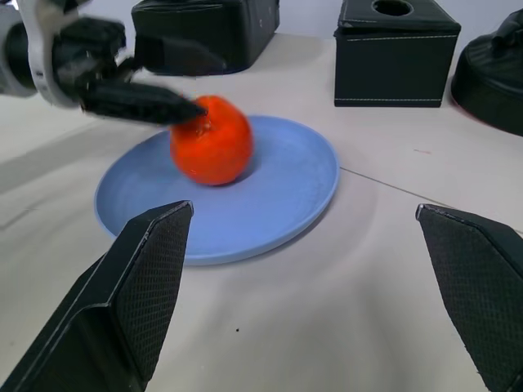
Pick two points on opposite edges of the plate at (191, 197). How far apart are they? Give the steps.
Real size ≈ 18.8 cm
Edge pixels: (96, 214), (339, 171)
Apparent size = √((339 - 96)² + (214 - 171)²) = 247 px
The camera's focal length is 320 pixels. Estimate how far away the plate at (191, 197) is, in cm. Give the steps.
Depth = focal length · real size / apparent size = 320 · 18.8 / 247 = 24.4 cm
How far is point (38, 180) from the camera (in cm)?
33.6
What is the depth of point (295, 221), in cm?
23.4
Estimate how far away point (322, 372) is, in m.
0.159
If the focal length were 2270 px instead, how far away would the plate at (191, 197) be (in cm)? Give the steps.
Depth = focal length · real size / apparent size = 2270 · 18.8 / 247 = 172.8 cm
